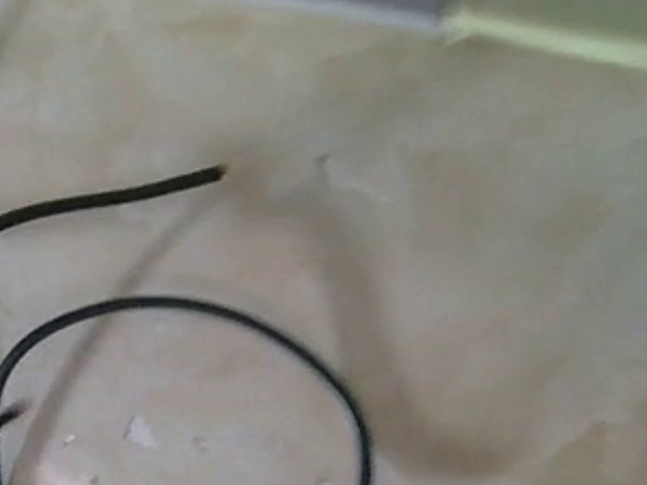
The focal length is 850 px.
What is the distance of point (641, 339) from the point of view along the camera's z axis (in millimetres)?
179

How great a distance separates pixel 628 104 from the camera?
179 mm

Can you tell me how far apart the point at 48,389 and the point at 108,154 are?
61 mm

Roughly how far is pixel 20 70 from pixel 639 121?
0.142 meters

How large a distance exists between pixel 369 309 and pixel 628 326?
2.03 inches

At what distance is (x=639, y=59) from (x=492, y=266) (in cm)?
8.6

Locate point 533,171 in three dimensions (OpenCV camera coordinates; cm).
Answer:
(4.2, -1.5, 18.2)

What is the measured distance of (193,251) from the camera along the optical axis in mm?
197

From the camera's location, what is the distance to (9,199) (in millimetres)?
207

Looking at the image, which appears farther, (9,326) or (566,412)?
(9,326)

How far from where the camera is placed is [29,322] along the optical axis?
20.6 centimetres

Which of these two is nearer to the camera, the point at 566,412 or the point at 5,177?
the point at 566,412

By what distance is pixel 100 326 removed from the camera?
20.2 centimetres

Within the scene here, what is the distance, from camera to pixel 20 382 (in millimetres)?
206

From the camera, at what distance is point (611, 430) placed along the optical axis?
18.0cm

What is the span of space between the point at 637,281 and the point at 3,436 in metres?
0.152

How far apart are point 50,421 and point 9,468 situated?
0.058ft

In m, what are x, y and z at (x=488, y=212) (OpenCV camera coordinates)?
(0.034, -0.006, 0.184)

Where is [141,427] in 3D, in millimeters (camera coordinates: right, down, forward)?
(-44, 45, 200)

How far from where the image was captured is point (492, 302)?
0.184 meters
